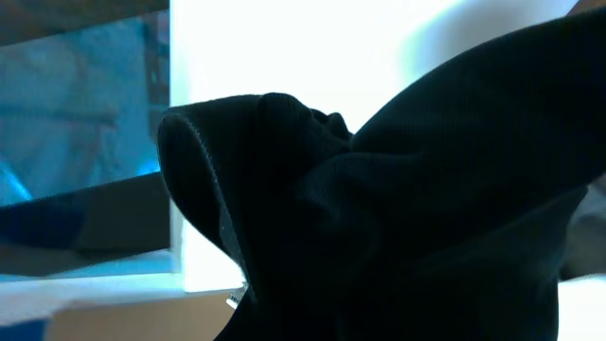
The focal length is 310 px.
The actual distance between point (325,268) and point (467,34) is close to 322mm.
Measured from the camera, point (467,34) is 309mm away.
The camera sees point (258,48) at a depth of 288mm.
